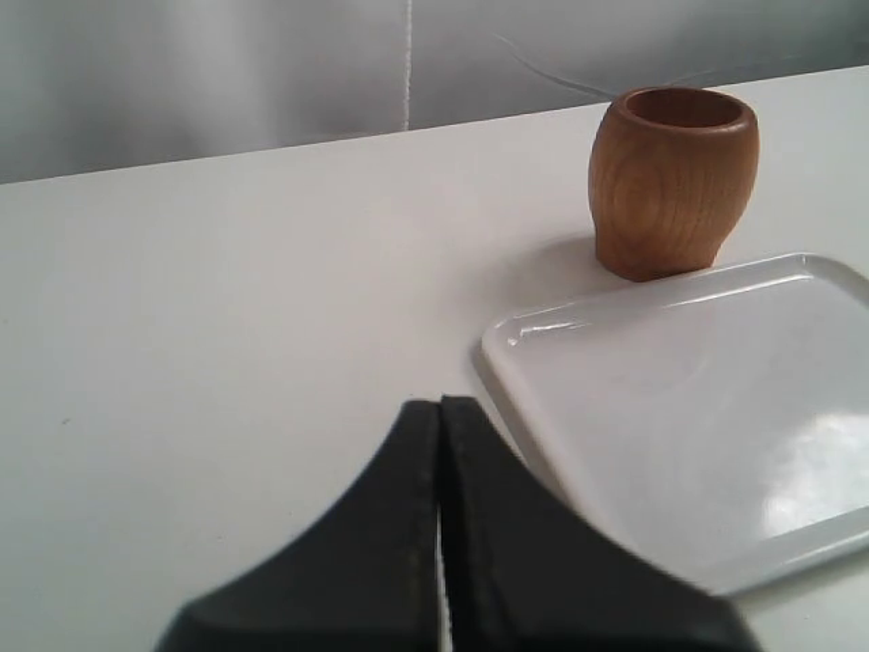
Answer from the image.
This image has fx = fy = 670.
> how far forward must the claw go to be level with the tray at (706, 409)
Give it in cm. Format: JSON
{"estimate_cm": 19.1}
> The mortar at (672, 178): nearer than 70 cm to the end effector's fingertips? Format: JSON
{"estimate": true}
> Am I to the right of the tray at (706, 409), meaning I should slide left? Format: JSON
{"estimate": false}
